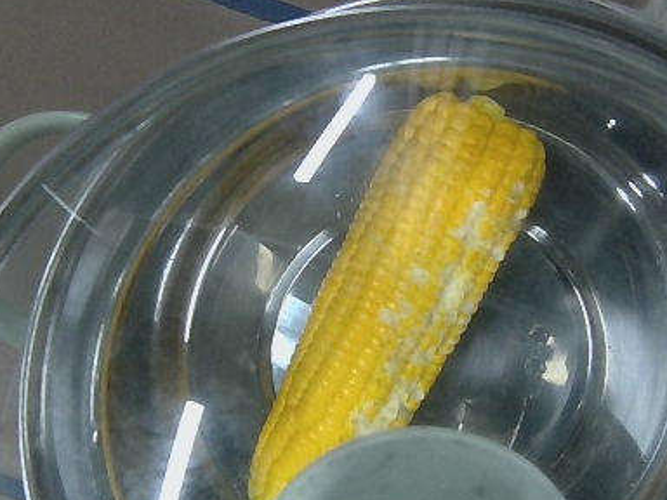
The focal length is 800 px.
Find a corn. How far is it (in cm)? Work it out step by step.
Pixel: (455, 183)
Edges: (319, 295), (443, 360)
Apparent size = √((443 - 319)² + (360 - 295)²) = 140 px
True size ≈ 4.7 cm
Depth = focal length · true size / apparent size = 800 · 4.7 / 140 = 26.9 cm
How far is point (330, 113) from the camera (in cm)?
22.5
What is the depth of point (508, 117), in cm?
24.4
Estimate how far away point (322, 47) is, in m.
0.20
